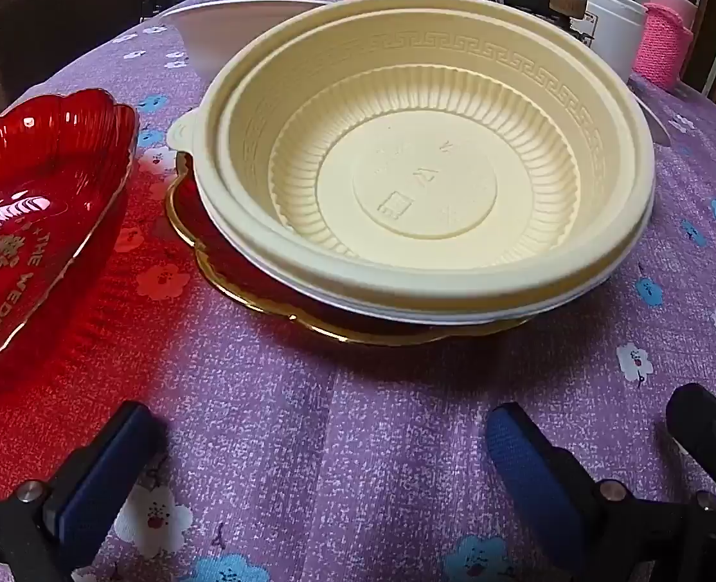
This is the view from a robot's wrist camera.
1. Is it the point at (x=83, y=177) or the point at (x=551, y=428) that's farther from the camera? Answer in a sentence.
I think the point at (x=83, y=177).
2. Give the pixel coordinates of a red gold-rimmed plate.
(x=220, y=255)
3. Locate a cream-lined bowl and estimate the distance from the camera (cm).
(x=426, y=165), 15cm
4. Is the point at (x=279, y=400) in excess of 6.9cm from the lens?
Yep
